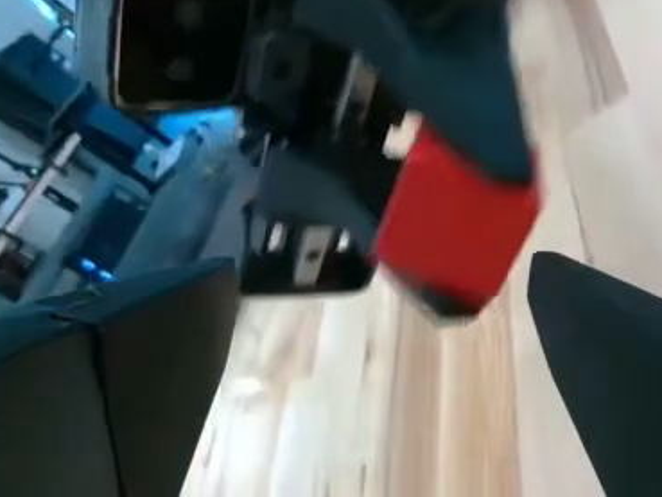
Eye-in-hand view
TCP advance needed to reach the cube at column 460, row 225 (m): 0.024
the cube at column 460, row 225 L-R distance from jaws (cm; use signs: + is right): 2.0
